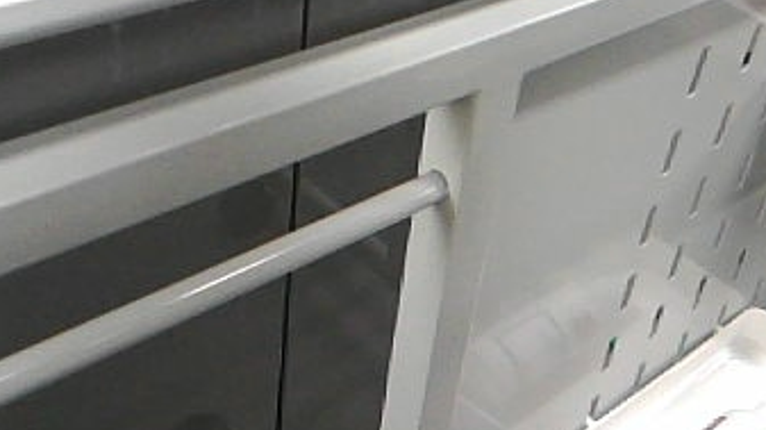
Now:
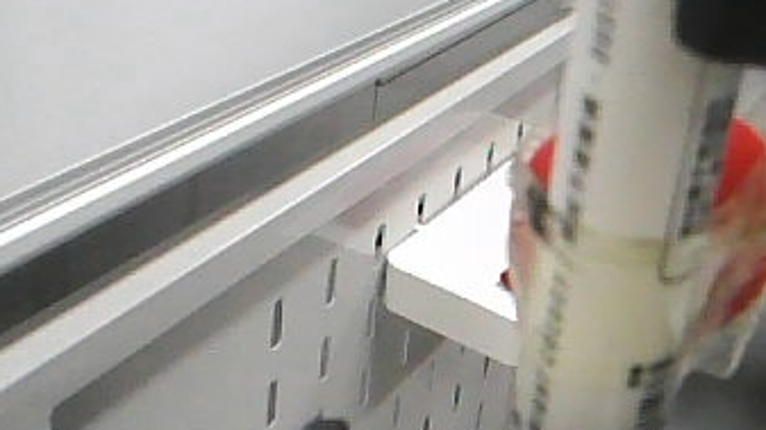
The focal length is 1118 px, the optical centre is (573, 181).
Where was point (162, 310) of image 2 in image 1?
[624, 13]
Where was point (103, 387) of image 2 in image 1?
[558, 75]
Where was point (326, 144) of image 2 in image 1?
out of view
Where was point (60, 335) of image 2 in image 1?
[542, 6]
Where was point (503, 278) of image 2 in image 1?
out of view
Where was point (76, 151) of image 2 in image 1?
out of view
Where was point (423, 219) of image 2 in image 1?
out of view
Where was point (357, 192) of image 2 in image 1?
out of view
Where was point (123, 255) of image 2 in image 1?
out of view
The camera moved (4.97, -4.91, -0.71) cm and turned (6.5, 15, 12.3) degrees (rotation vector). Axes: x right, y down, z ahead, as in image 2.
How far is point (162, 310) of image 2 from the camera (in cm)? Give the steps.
Same point in image 1: (624, 13)
Lens distortion: small
Corrected for the turn = (624, 13) rotated by (-6.5, -15, -12.3) degrees = (306, 163)
Parallax in y = 163 - 310 = -147 px
Pixels from centre = 163 - 181 = -18 px
Depth = (focal length * move down - pixels from centre * move ahead) / parallax = (1118 * (-4.91) - (-18) * (-0.71)) / (-147) = (-5489.38 - 12.78) / (-147) = -5502.16 / (-147) = 37.4 cm
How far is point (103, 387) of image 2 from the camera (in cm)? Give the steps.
Same point in image 1: (558, 75)
Lens distortion: small
Corrected for the turn = (558, 75) rotated by (-6.5, -15, -12.3) degrees = (250, 238)
Parallax in y = 238 - 387 = -149 px
Pixels from centre = 238 - 181 = 57 px
Depth = (focal length * move down - pixels from centre * move ahead) / parallax = (1118 * (-4.91) - 57 * (-0.71)) / (-149) = (-5489.38 - (-40.47)) / (-149) = -5448.91 / (-149) = 36.6 cm
